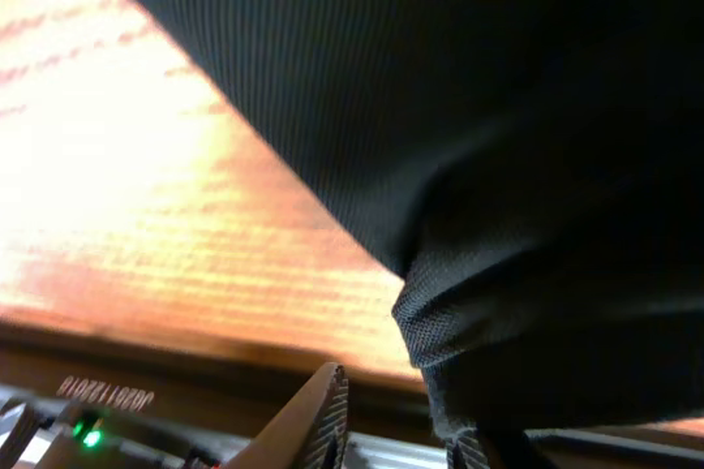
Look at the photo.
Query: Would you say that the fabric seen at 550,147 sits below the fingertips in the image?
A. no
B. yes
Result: A
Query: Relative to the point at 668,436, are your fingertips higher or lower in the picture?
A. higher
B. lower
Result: A
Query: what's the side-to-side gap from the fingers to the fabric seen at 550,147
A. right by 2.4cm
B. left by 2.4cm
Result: A
